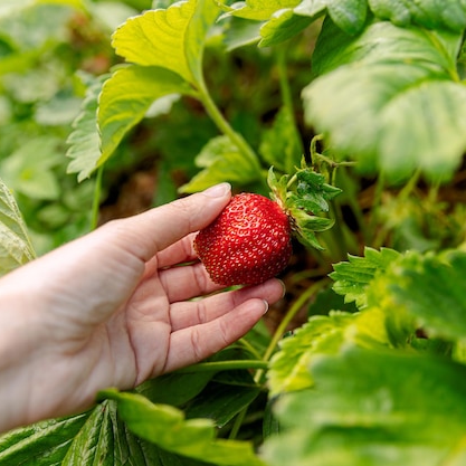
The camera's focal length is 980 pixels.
Hey, how wide's the red strawberry @ x=246, y=241 (meters)? Answer: It measures about 0.040 m.
Looking at this picture, how long is the strawberry calyx @ x=304, y=202 (meters)? Answer: I make the strawberry calyx @ x=304, y=202 about 0.039 m.
Which is more close to camera, the strawberry calyx @ x=304, y=202 or the green leaf @ x=397, y=102? Answer: The green leaf is nearer.
